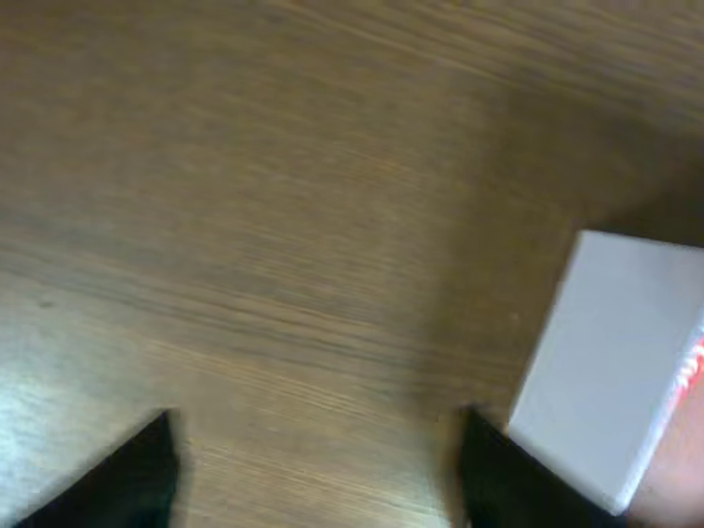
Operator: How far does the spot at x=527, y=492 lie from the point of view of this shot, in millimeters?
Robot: Estimated at 64 mm.
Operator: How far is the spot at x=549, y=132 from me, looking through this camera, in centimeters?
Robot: Close to 24.1 cm.
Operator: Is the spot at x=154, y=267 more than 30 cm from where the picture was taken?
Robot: no
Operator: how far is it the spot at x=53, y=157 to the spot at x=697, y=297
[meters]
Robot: ~0.287 m
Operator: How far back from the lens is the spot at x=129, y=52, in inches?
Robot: Roughly 9.0 in.
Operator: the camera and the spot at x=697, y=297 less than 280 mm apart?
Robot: yes
